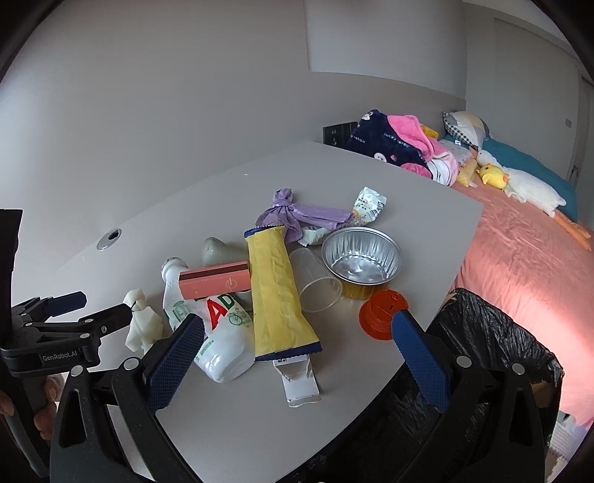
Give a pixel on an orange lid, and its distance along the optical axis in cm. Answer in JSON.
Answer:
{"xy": [382, 312], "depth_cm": 16.9}

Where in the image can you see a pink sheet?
[519,260]

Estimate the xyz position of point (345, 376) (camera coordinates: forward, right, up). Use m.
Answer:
(0.161, 0.039, -0.102)

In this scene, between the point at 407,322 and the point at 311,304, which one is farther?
the point at 311,304

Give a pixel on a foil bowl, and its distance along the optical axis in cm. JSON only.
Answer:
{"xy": [362, 256], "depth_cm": 25.9}

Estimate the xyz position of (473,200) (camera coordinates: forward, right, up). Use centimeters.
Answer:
(34.5, 34.9, 9.9)

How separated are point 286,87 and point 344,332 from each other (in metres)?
0.553

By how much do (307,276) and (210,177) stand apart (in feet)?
1.256

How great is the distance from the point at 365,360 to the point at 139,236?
385 mm

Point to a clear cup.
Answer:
(315, 282)

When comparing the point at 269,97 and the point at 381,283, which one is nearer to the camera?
the point at 381,283

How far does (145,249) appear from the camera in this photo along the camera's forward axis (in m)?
0.299

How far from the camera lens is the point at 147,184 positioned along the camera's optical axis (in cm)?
37.4

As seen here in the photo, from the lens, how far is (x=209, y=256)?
0.221 metres

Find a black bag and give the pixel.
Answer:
[483,352]

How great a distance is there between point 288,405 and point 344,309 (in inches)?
4.09

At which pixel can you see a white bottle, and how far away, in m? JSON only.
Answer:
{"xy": [219, 334], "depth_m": 0.155}

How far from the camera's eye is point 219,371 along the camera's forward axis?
0.141 m

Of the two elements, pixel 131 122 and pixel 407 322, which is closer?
pixel 407 322

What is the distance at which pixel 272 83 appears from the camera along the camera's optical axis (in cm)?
43.3

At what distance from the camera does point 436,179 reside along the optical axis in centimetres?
68.0

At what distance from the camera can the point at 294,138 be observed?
1.865ft

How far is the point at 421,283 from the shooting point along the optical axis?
223mm
